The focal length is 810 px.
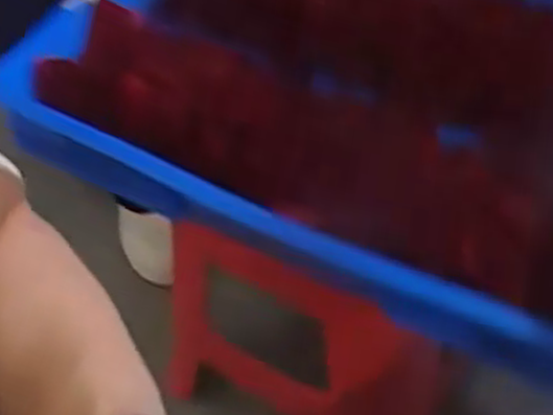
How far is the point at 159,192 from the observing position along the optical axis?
0.641 metres

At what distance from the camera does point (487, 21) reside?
2.375 feet

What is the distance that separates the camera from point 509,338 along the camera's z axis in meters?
0.535

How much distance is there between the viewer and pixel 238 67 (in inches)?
27.64

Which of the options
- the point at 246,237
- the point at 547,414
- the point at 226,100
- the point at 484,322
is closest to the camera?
the point at 484,322

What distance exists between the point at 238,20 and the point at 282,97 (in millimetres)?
160

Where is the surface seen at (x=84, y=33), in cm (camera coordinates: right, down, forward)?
(-16.9, -15.5, 74.4)

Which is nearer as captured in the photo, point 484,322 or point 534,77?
point 484,322

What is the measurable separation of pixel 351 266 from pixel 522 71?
0.931ft

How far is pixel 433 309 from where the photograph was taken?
1.794 feet

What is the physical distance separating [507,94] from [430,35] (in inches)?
3.59

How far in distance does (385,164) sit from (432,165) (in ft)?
0.127

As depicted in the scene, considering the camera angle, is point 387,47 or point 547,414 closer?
point 387,47

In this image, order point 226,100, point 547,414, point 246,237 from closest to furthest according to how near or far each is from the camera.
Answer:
point 246,237
point 226,100
point 547,414

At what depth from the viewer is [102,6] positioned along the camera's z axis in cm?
76.2

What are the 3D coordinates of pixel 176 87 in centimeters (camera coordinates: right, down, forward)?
(-8.3, -10.2, 69.4)

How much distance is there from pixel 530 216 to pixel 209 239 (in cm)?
27.8

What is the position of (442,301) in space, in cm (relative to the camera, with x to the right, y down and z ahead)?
(11.4, 6.4, 54.0)

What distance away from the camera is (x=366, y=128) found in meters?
0.652

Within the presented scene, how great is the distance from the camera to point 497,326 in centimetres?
53.2

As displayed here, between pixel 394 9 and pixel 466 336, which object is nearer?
pixel 466 336

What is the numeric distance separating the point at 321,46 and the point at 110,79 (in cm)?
20.2

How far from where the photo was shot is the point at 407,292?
54.8cm
